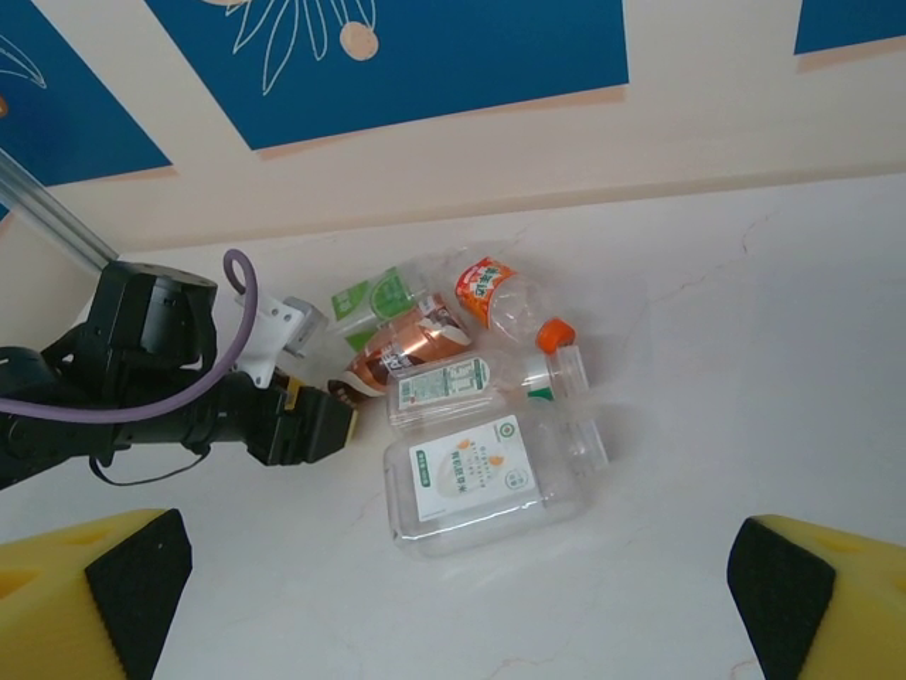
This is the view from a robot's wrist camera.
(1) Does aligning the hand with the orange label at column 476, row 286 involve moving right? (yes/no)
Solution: Yes.
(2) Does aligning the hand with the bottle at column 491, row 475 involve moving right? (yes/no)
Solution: Yes.
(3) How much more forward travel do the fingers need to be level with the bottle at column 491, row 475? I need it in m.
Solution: 0.243 m.
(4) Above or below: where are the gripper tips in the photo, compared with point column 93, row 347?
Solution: Below.
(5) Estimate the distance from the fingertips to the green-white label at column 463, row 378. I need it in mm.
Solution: 350 mm.
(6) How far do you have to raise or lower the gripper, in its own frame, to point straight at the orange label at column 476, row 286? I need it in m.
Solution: 0.110 m down.
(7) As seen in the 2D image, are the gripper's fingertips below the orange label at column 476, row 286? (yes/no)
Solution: Yes.
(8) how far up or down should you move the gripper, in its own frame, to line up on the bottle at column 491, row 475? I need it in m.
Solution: 0.192 m down.
